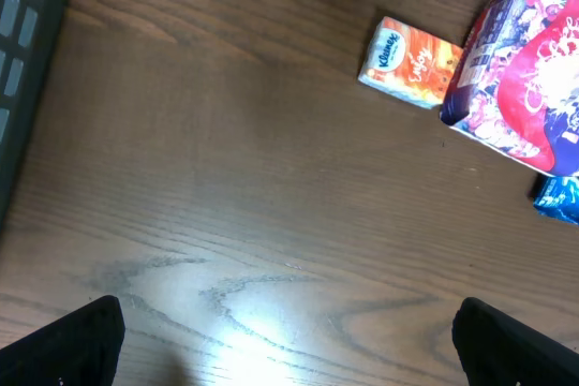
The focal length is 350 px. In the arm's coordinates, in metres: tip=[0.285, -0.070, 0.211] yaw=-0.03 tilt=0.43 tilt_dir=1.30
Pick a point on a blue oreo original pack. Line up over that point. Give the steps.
Blue oreo original pack: pixel (570, 196)
Going straight down, the gripper lands at: (259, 221)
Gap right in the picture ≈ 0.281 m
Gap up in the picture ≈ 0.024 m
Picture right, in the arm's axes = (cos(yaw), sin(yaw)) = (cos(-0.03), sin(-0.03)) = (1.000, -0.030)
Picture up, in the arm's axes = (-sin(yaw), cos(yaw)) = (0.030, 1.000)
Move = gap right × picture right + gap up × picture up = 0.281 × (1.000, -0.030) + 0.024 × (0.030, 1.000) = (0.282, 0.016) m
Goal = tip + move = (0.285, -0.070) + (0.282, 0.016) = (0.567, -0.054) m
Length of the move = √(0.282² + 0.016²) = 0.282 m
Lined up to begin with (within 0.02 m)? 0.282 ≥ 0.02, so no
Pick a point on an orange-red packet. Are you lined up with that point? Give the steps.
Orange-red packet: pixel (409, 69)
Going straight down, the gripper lands at: (259, 221)
Gap right in the picture ≈ 0.123 m
Gap up in the picture ≈ 0.131 m
Picture right, in the arm's axes = (cos(yaw), sin(yaw)) = (cos(-0.03), sin(-0.03)) = (1.000, -0.030)
Picture up, in the arm's axes = (-sin(yaw), cos(yaw)) = (0.030, 1.000)
Move = gap right × picture right + gap up × picture up = 0.123 × (1.000, -0.030) + 0.131 × (0.030, 1.000) = (0.127, 0.127) m
Goal = tip + move = (0.285, -0.070) + (0.127, 0.127) = (0.412, 0.057) m
Length of the move = √(0.127² + 0.127²) = 0.180 m
Lined up (within 0.02 m)? 0.180 ≥ 0.02, so no
